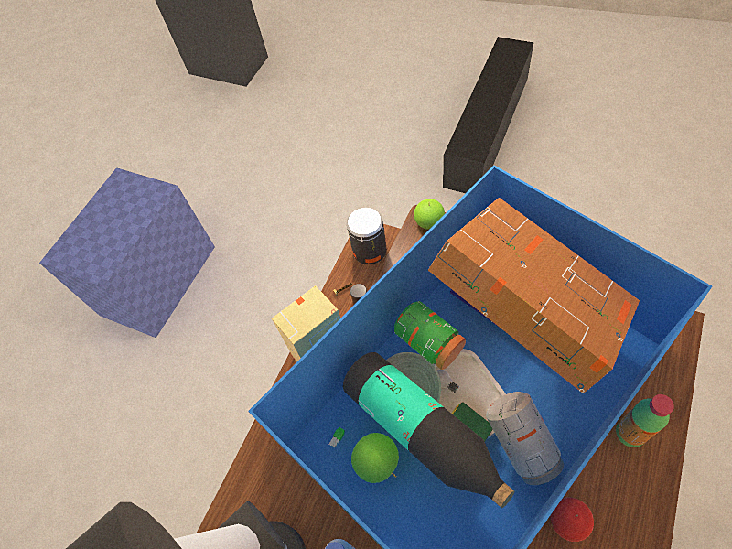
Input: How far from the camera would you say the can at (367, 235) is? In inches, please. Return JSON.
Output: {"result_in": 43.0}
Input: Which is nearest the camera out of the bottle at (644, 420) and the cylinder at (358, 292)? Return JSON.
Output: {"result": "bottle"}
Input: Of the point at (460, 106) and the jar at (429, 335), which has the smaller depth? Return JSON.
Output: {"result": "jar at (429, 335)"}
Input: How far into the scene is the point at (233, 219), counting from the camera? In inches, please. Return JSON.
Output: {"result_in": 97.7}
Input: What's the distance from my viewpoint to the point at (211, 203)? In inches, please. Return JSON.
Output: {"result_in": 100.1}
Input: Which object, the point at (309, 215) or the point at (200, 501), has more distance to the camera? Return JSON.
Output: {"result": "point at (309, 215)"}
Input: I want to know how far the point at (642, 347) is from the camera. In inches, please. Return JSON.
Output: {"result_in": 40.2}
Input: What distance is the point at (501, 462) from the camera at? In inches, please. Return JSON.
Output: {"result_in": 37.2}
